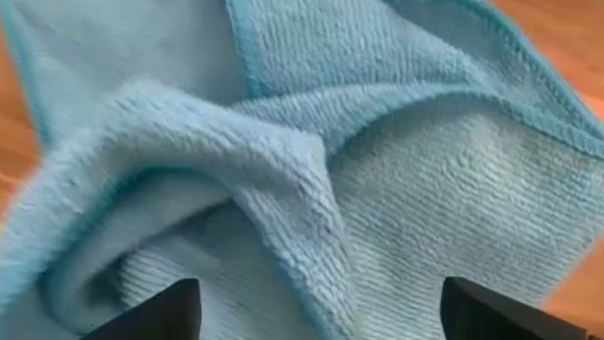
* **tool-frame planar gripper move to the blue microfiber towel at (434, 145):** 41 mm to the right / 24 mm up.
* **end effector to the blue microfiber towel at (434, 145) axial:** 59 mm.
